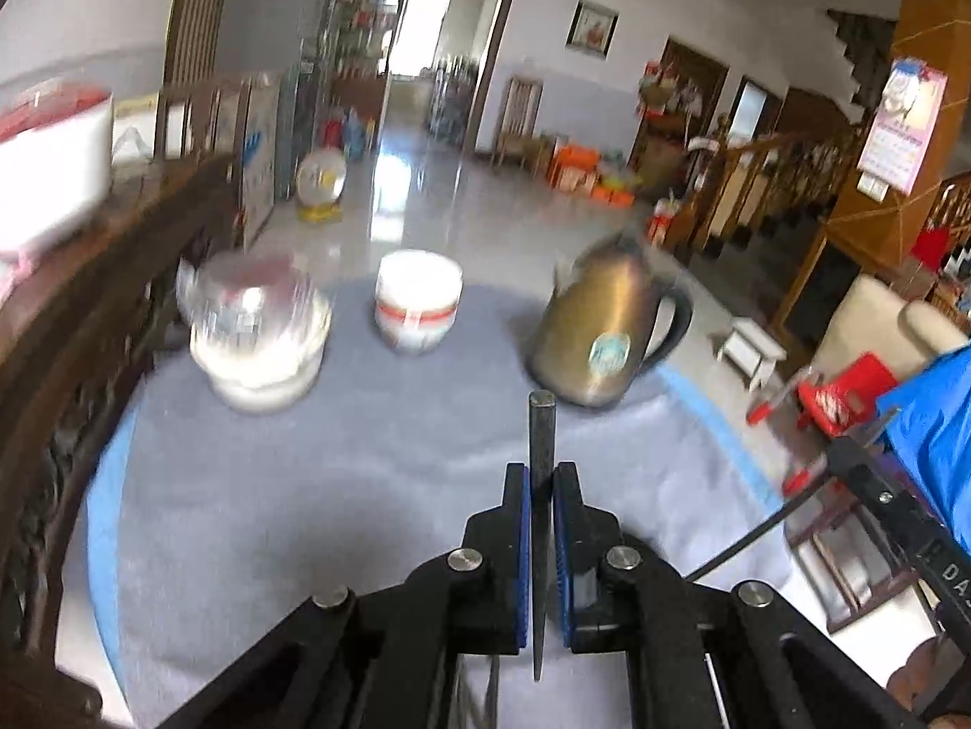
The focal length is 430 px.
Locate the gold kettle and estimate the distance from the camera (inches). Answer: (604, 341), 20.8 in
